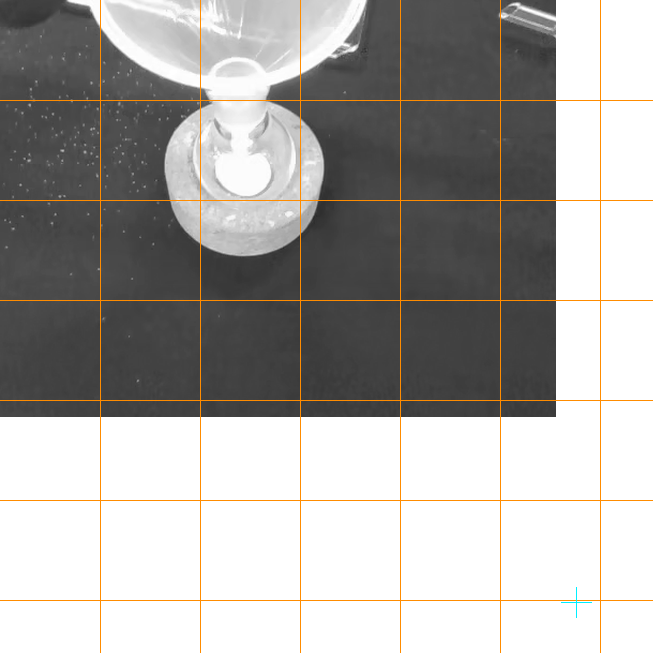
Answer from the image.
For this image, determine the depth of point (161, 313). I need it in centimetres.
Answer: 31.6 centimeters
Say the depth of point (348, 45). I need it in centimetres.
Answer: 40.2 centimeters
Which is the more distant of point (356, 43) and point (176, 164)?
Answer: point (356, 43)
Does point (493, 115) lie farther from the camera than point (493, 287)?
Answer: yes
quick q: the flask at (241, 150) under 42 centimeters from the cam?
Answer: yes
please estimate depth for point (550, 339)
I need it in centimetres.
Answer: 32.2 centimeters
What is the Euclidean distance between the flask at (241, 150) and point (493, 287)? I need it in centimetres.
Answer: 14.7 centimeters
